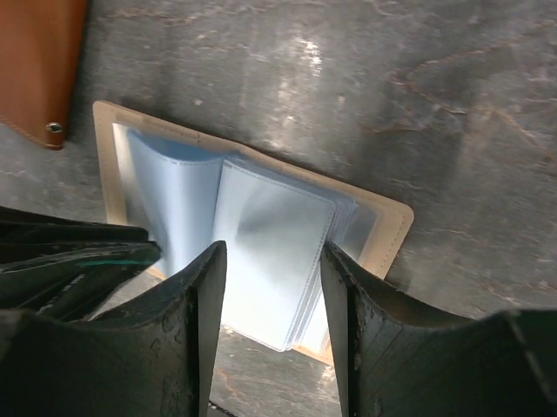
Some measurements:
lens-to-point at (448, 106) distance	120 millimetres
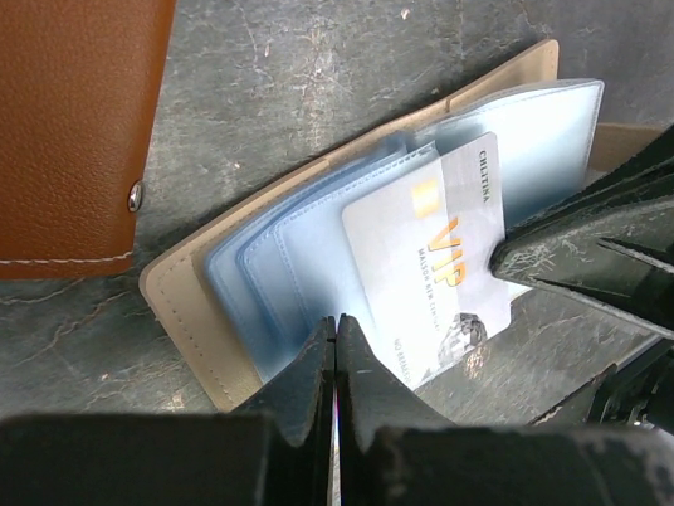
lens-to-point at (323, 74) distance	127 millimetres
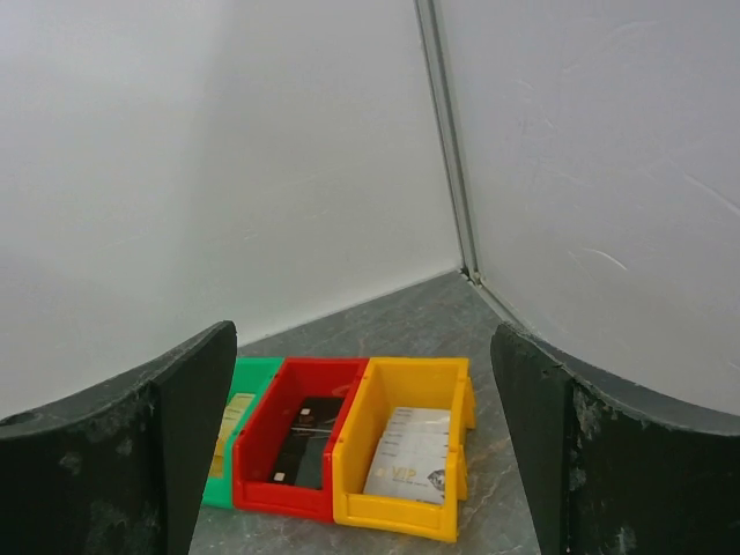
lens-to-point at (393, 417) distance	539 millimetres
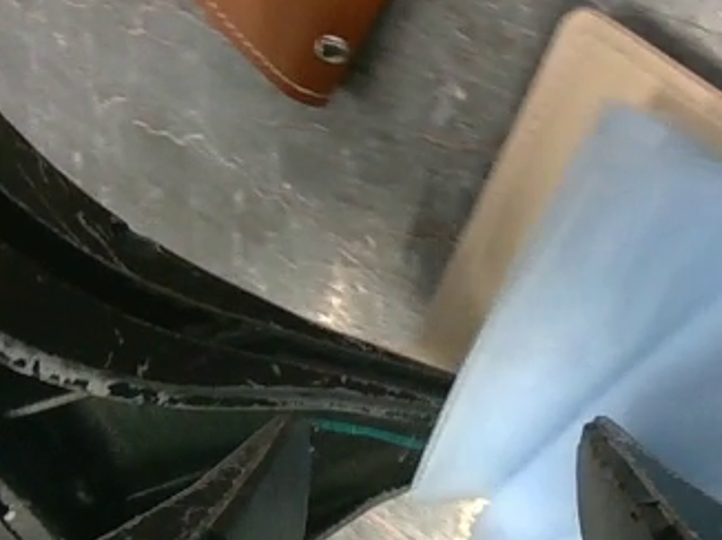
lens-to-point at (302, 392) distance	156 millimetres
